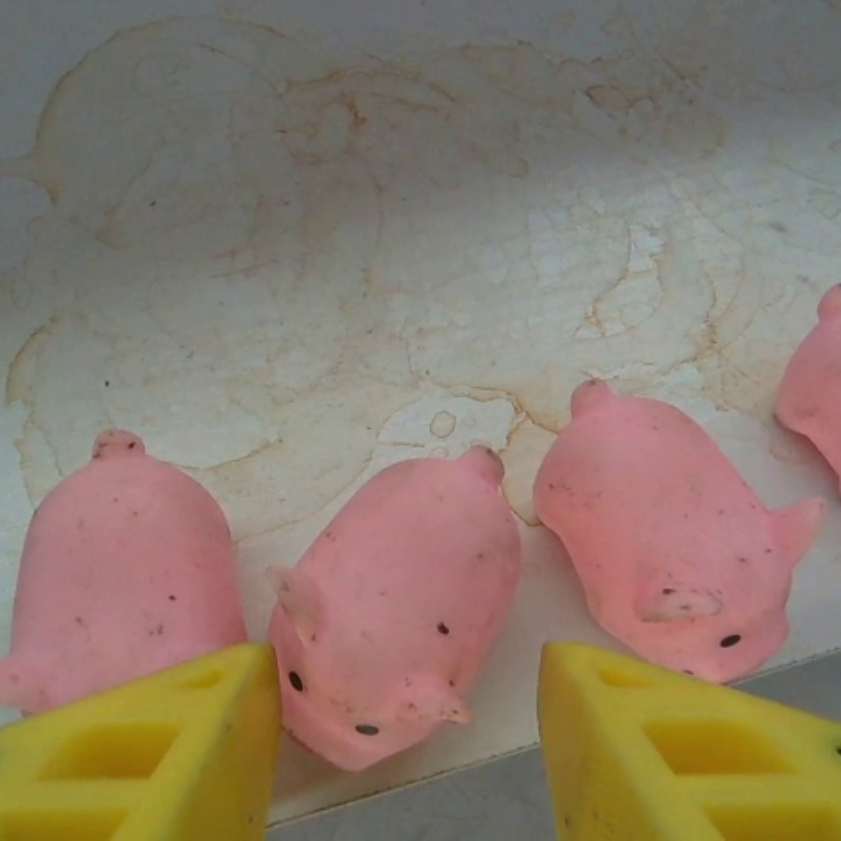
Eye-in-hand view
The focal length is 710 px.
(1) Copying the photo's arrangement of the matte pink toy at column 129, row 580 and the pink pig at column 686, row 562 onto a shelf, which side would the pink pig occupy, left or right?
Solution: right
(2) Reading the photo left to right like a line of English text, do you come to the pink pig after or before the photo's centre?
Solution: after
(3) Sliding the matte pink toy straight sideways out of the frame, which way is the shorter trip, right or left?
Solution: left
